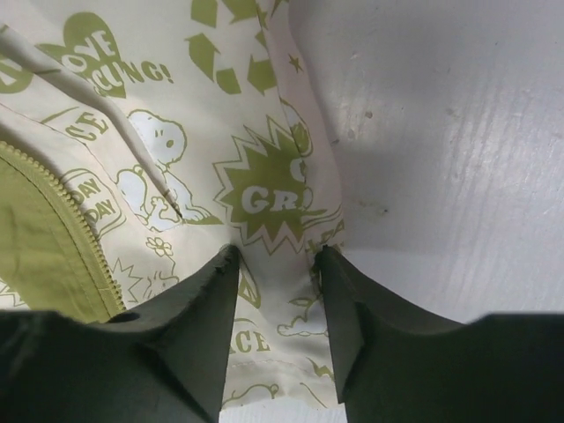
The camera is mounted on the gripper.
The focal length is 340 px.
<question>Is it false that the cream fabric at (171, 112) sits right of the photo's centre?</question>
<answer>yes</answer>
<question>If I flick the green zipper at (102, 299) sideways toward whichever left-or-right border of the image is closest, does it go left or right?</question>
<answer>left</answer>
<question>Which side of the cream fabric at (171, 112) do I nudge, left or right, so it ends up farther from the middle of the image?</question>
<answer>right</answer>
